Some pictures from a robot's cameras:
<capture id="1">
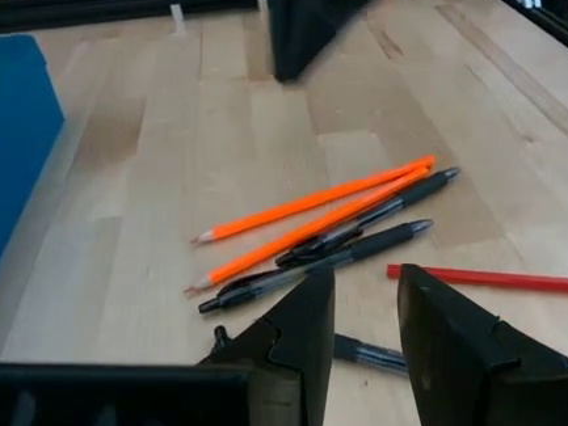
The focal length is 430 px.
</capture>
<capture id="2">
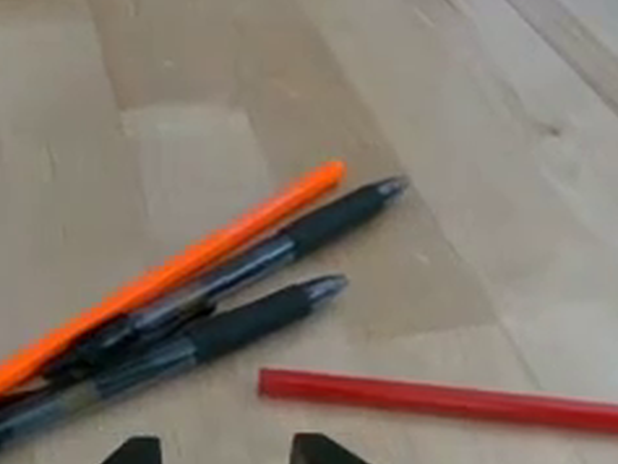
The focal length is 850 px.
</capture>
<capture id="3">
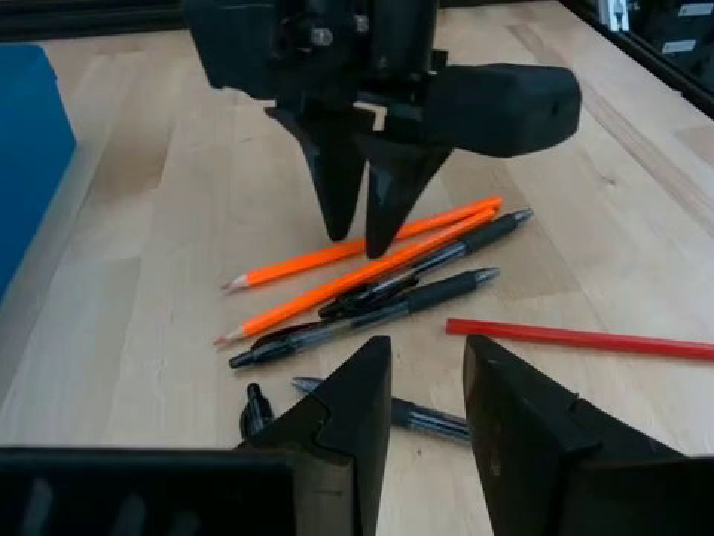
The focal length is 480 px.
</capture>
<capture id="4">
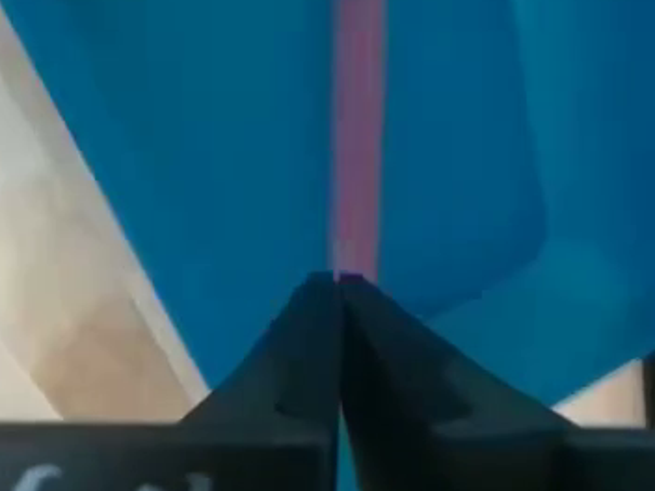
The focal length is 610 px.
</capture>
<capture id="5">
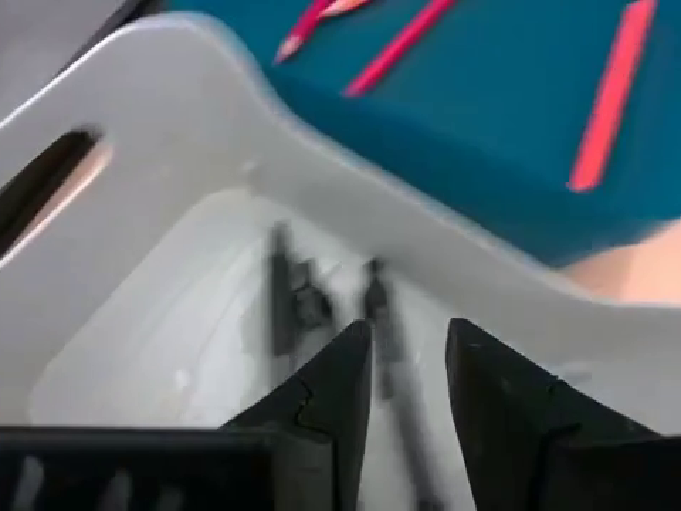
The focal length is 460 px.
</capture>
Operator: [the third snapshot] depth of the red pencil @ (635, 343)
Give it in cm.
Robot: approximately 21.9 cm
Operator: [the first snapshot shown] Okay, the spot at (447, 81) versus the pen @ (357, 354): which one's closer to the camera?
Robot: the pen @ (357, 354)
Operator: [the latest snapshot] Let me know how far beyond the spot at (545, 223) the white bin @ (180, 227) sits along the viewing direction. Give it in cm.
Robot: approximately 4.3 cm
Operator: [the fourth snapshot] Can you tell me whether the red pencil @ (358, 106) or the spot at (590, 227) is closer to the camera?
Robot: the red pencil @ (358, 106)
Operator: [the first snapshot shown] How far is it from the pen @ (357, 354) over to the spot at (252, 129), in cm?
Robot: approximately 21.2 cm
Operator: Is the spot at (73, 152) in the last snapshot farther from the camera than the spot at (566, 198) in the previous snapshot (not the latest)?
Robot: no
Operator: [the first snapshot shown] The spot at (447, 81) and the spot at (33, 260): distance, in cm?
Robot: approximately 35.1 cm
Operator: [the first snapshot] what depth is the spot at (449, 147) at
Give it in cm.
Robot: approximately 30.8 cm
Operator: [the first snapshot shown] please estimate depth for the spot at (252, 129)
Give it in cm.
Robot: approximately 35.0 cm
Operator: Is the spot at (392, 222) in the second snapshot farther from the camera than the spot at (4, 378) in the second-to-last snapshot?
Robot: yes
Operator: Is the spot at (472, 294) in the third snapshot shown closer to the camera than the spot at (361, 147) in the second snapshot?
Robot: yes
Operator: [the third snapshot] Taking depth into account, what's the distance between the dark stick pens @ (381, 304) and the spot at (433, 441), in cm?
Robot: approximately 7.2 cm
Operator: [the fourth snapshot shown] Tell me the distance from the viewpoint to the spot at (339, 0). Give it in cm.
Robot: approximately 21.5 cm
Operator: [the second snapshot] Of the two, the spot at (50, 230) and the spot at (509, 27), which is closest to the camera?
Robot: the spot at (50, 230)
